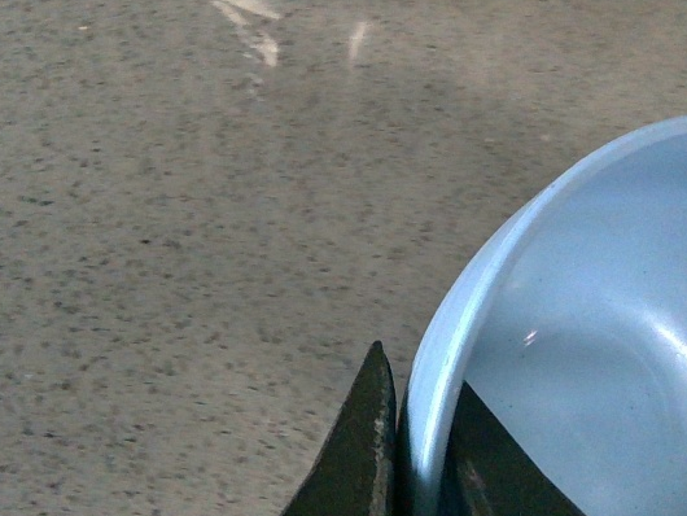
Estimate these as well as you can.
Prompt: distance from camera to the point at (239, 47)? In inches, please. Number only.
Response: 8.9

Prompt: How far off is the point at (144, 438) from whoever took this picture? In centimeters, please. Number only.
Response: 17.4

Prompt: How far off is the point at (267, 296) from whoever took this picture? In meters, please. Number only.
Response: 0.193

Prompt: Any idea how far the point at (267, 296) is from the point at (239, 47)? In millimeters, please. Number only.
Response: 112

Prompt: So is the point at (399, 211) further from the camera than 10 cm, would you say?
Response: yes

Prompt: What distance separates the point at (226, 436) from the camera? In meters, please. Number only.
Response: 0.177

